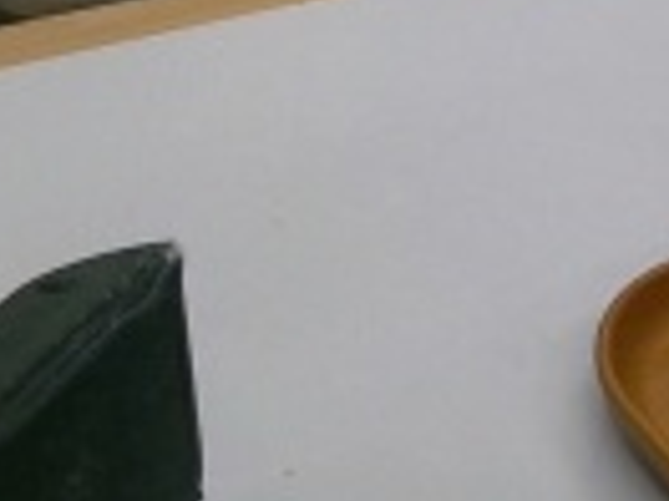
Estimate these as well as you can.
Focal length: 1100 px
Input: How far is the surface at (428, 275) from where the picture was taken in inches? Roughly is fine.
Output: 10 inches
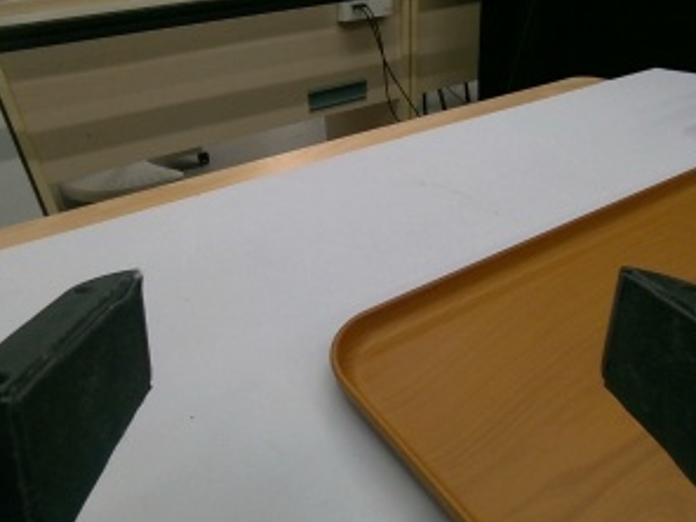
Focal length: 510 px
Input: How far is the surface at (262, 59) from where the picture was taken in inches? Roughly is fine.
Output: 55 inches
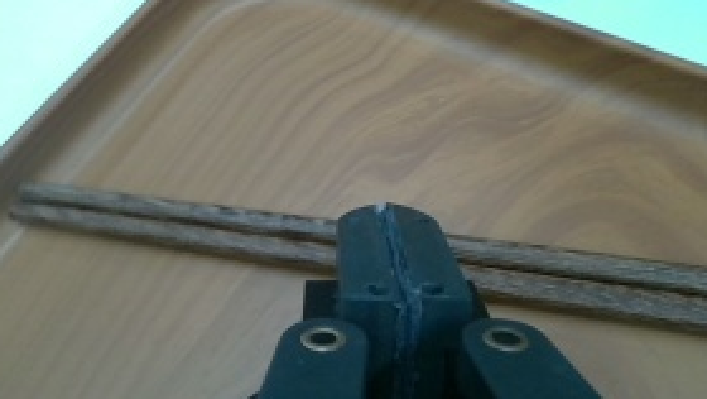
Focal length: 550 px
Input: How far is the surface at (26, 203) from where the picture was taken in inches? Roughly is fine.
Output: 5 inches
